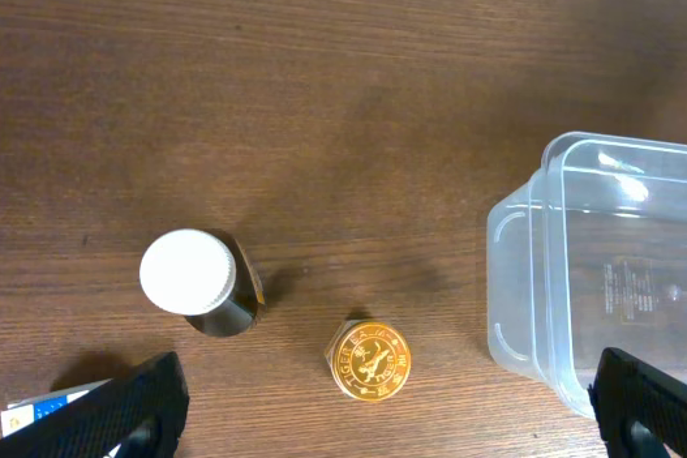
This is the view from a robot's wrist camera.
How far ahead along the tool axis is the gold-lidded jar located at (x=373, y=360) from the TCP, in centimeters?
8.8 cm
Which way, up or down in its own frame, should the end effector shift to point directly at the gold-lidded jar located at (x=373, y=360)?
down
